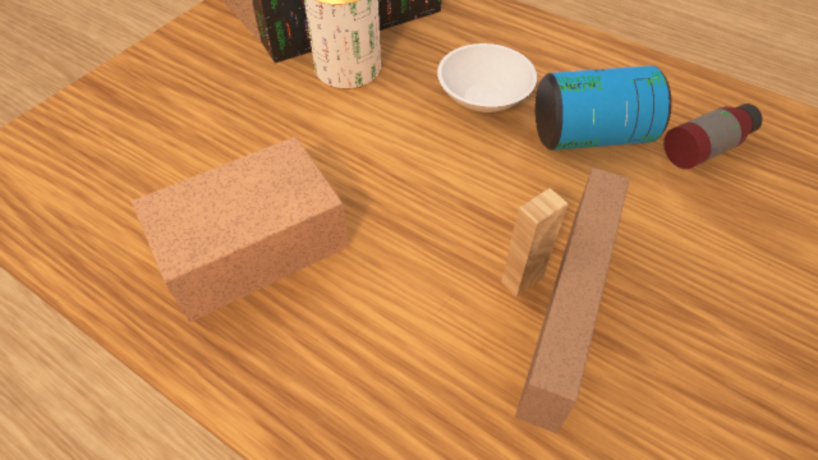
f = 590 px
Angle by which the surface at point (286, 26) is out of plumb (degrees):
0
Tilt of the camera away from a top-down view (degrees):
37
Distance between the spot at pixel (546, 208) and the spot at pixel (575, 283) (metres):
0.058
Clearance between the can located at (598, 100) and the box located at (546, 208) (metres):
0.123
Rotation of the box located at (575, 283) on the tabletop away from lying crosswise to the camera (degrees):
68
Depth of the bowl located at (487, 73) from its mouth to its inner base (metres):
0.031
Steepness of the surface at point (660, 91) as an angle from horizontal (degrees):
29
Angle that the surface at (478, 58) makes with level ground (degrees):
52
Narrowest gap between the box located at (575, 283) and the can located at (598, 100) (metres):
0.062
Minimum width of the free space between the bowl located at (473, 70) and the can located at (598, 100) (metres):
0.005
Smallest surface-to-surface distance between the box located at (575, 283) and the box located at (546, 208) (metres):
0.011
